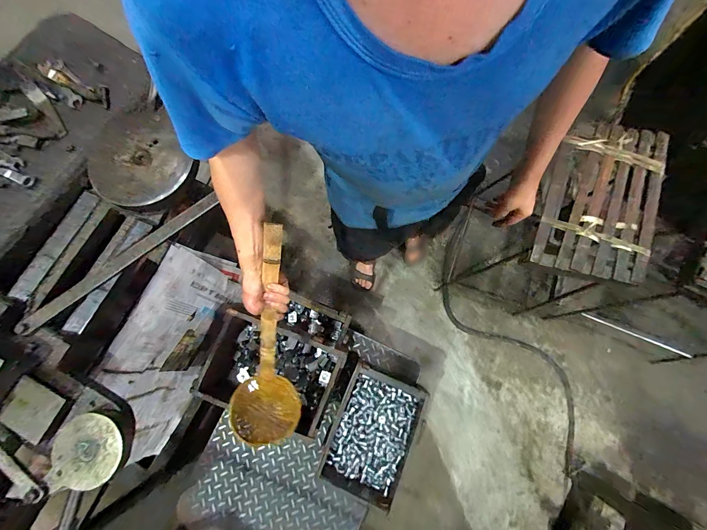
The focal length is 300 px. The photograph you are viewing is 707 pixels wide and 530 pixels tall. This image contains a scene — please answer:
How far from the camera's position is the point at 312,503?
1009mm

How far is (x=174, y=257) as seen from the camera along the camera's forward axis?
0.666 metres

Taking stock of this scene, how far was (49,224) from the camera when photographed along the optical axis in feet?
1.993

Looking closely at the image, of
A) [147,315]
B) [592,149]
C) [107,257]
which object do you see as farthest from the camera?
[592,149]

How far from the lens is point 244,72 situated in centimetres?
22.7

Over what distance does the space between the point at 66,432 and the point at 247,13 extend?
571mm

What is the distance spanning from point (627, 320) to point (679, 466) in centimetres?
59.5

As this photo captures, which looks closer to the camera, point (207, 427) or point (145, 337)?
point (145, 337)

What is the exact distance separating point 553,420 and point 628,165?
1.043 meters

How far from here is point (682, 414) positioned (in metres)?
1.280

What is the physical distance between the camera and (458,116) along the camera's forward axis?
0.930 feet

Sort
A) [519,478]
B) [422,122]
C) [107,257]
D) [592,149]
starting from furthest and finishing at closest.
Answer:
1. [519,478]
2. [592,149]
3. [107,257]
4. [422,122]

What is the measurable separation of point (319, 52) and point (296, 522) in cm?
127.3

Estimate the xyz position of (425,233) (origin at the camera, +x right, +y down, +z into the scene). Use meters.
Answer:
(0.334, -0.144, 1.404)

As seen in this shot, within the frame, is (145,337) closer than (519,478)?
Yes

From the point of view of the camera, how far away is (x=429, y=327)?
4.349 ft

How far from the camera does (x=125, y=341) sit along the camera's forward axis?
627mm

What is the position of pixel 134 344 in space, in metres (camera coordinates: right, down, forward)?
(-0.461, 0.168, 0.642)

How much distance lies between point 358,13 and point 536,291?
4.616 feet

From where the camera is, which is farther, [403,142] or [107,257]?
[107,257]

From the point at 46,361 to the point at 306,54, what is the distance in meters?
0.598

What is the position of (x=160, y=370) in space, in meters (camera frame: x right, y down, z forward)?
(-0.484, 0.267, 0.768)

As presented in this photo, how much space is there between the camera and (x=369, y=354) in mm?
1100
